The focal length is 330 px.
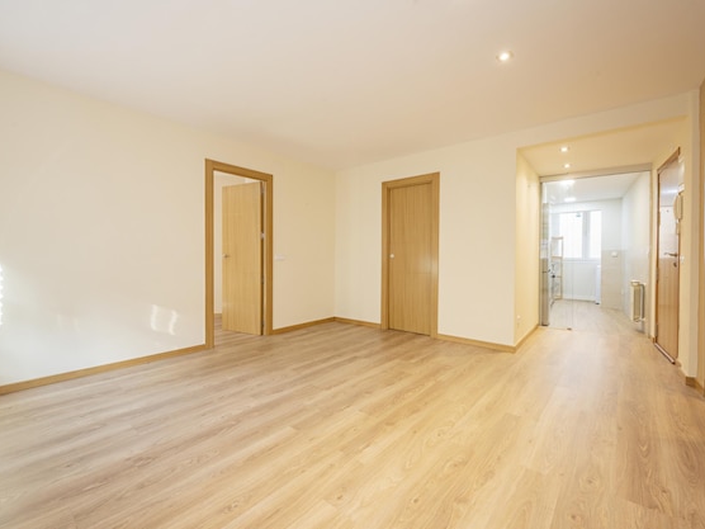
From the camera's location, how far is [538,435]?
2.14 meters

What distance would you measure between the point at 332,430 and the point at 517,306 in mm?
3008

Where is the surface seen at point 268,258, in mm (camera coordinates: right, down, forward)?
(-1240, -92, 4771)

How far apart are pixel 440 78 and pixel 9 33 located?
123 inches

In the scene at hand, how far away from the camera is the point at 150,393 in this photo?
268 cm

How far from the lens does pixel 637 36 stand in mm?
2272

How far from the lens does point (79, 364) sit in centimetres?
301

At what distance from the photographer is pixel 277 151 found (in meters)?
4.77

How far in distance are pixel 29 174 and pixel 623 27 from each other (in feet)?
15.2

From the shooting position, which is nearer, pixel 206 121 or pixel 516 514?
pixel 516 514

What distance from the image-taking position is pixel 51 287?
286 cm

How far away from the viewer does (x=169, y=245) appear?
3650 millimetres

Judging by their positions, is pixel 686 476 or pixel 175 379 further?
pixel 175 379

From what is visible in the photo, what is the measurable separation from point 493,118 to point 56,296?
4634 millimetres

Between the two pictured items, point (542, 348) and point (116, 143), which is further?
point (542, 348)

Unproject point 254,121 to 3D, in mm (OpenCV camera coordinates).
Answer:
(-1107, -1604, 3657)

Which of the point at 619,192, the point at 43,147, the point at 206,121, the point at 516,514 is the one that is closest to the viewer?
the point at 516,514

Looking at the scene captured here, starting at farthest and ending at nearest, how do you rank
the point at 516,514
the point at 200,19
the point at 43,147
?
the point at 43,147
the point at 200,19
the point at 516,514

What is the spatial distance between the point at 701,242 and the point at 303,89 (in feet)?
12.0

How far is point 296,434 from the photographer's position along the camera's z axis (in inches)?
82.2

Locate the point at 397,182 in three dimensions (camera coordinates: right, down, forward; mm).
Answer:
(681, -1267, 5077)

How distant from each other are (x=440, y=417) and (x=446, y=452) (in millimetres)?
422

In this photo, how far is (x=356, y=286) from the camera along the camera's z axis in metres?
5.64
